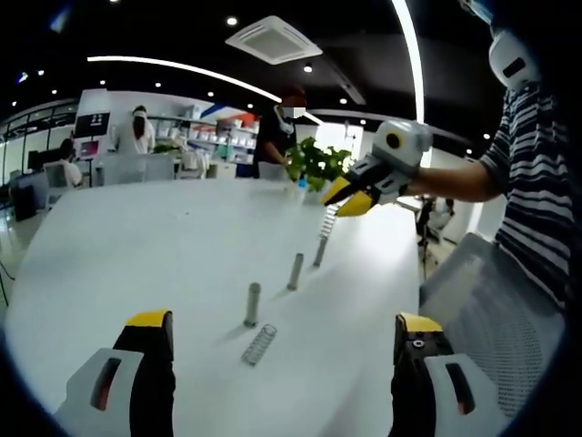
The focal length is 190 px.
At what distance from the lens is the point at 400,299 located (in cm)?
29.0

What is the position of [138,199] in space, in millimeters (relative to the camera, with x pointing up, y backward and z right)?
(95, -544, -544)

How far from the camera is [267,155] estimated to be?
149.8cm

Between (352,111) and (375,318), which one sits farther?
(352,111)

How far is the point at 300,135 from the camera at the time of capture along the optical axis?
5.71 metres

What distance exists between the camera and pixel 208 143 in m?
4.31

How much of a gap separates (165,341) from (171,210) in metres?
0.54

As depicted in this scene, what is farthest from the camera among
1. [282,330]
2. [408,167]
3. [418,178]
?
[418,178]

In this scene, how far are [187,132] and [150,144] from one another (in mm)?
2675

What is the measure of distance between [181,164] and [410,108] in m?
4.95

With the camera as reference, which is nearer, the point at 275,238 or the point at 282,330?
the point at 282,330

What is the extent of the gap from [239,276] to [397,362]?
0.849 ft

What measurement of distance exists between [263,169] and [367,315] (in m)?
1.48

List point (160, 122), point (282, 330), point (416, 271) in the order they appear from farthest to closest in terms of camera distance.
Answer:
point (160, 122)
point (416, 271)
point (282, 330)

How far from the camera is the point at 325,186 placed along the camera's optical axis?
91.7cm

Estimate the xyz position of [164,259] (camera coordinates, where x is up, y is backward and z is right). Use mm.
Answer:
(-57, -280, -213)

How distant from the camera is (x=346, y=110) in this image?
14.230ft

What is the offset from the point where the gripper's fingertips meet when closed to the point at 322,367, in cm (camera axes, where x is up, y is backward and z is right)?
(-8.8, -4.3, 3.2)

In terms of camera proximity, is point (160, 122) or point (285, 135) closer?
point (285, 135)

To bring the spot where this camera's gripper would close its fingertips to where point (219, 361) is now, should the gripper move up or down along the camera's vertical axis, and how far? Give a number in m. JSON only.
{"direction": "down", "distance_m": 0.073}

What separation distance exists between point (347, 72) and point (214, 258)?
4086 millimetres

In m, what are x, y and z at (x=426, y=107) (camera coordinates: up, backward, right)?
(2.510, -2.716, 2.949)

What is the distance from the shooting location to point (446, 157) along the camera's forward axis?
3.47 m

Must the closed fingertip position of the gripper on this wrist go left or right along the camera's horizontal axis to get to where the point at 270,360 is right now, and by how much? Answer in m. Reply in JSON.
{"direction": "left", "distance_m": 0.021}

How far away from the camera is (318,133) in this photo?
17.895 ft

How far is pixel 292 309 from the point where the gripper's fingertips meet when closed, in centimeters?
13.8

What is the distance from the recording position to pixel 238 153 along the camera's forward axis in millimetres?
4611
